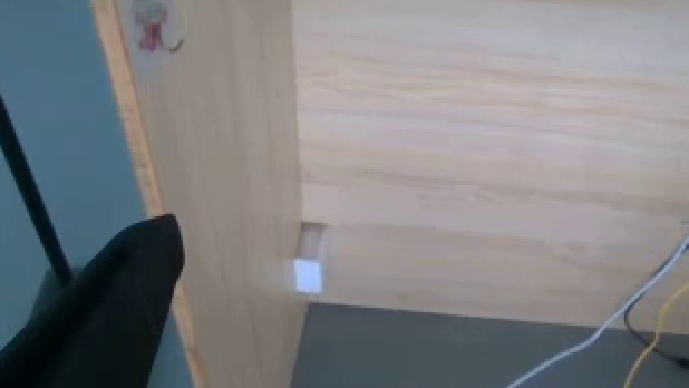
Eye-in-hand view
closest to cam between the point at (7, 197) and the point at (531, 161)?
A) the point at (7, 197) B) the point at (531, 161)
Answer: B
Say how far the point at (7, 197) is from the point at (580, 286).
A) 6 feet B) 4 feet
Answer: B
So how far away from us is the point at (319, 224) in this picture?
A) 3 feet B) 4 feet C) 6 feet
Answer: B
